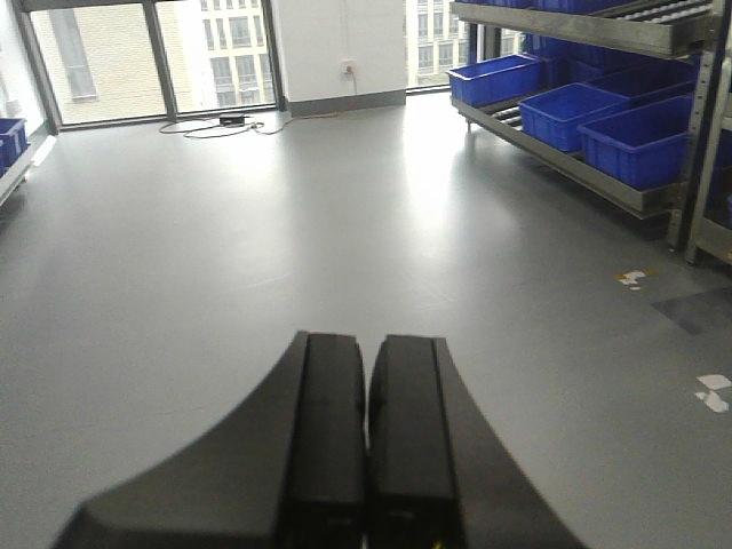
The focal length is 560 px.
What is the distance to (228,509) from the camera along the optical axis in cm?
6.9

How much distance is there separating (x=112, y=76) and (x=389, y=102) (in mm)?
1901

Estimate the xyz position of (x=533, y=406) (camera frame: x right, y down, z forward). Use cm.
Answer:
(43.1, 38.4, 136.5)

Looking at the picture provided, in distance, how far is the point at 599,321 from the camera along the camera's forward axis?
5.398 ft

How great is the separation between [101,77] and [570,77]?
2.991 m

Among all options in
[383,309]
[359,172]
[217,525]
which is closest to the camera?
[217,525]

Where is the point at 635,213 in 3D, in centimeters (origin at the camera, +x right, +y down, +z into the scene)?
(97.1, -11.8, 196.4)

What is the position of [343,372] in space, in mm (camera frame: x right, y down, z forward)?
(-2, 25, 113)

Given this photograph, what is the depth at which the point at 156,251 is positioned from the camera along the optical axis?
217.7cm

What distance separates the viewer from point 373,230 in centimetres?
223.7

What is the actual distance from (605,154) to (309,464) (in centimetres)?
219.0

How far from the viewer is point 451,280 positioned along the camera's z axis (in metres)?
1.879

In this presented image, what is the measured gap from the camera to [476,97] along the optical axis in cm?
305.3

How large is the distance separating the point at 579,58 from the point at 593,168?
1.013m

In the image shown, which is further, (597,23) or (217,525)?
(597,23)

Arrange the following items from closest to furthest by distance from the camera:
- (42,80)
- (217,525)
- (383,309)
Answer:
(217,525) → (383,309) → (42,80)

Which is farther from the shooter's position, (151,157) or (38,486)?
(151,157)

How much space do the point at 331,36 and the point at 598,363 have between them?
2924 millimetres

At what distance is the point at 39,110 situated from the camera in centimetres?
363.2

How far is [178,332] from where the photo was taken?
5.507ft

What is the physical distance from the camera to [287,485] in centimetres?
7.8

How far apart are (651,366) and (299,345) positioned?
1583 mm

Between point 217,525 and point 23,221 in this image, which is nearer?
point 217,525
